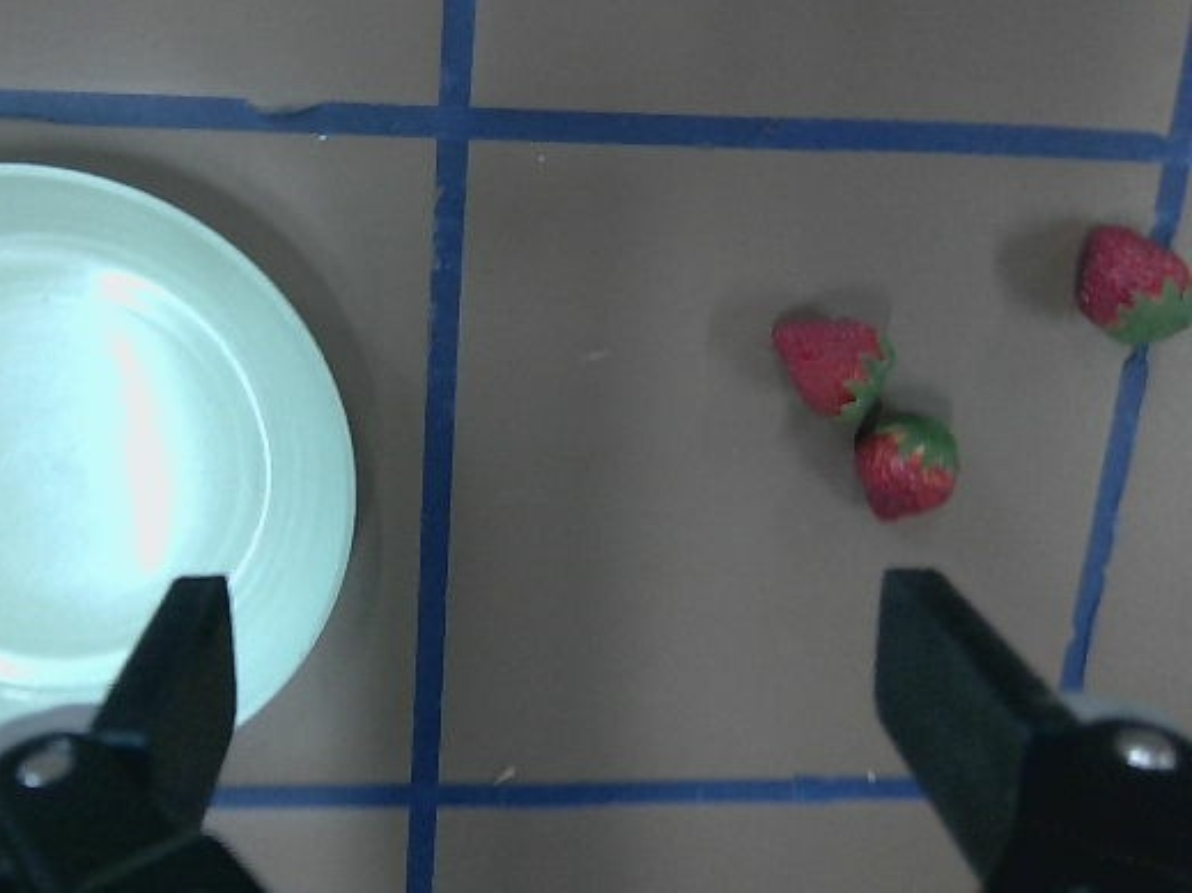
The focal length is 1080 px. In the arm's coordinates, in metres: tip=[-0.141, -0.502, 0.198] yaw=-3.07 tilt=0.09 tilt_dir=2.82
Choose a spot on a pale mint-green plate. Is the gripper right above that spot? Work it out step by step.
Pale mint-green plate: at (21, 400)
Going straight down, the gripper lands at: (474, 315)
Offset right in the image ≈ -0.144 m
Offset up in the image ≈ -0.021 m
Image right, in the arm's axes = (cos(yaw), sin(yaw)) = (cos(-3.07), sin(-3.07)) = (-0.997, -0.072)
Image up, in the arm's axes = (-sin(yaw), cos(yaw)) = (0.072, -0.997)
Move = offset right × image right + offset up × image up = -0.144 × (-0.997, -0.072) + (-0.021) × (0.072, -0.997) = (0.142, 0.031) m
Target = tip + move = (-0.141, -0.502) + (0.142, 0.031) = (0.001, -0.471) m
Distance to move = √(0.142² + 0.031²) = 0.145 m
Lined up (within 0.02 m)? 0.145 ≥ 0.02, so no
